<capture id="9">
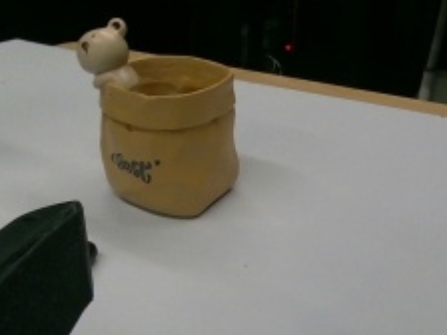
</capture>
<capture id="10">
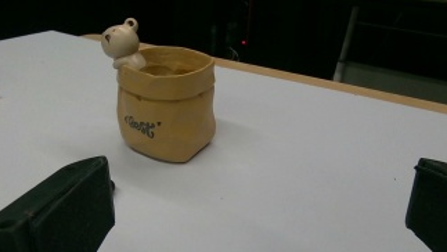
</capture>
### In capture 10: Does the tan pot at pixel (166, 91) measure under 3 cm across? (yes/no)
no

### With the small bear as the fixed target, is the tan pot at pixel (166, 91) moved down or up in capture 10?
up

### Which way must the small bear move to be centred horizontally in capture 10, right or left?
right

